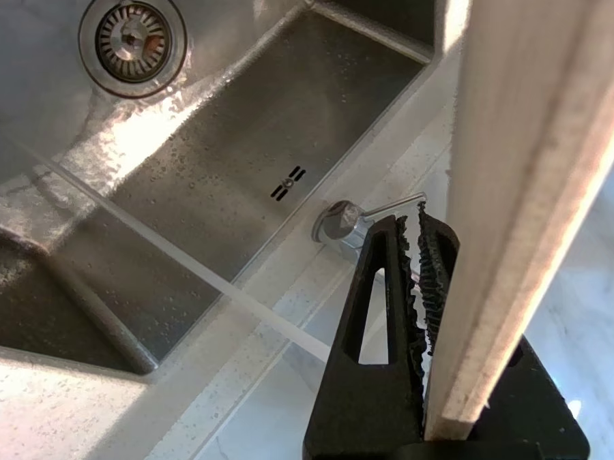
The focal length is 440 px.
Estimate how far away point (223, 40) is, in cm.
53.8
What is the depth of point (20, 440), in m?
0.324
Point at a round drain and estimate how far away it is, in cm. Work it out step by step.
Location: (132, 31)
Edges: (80, 48), (185, 48)
Span in pixels = 185 - 80 = 105 px
Actual span: about 11.1 cm
Distance from the camera = focal length * actual span / span in pixels = 440 * 11.1 / 105 = 46.5 cm
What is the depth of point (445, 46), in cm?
54.6
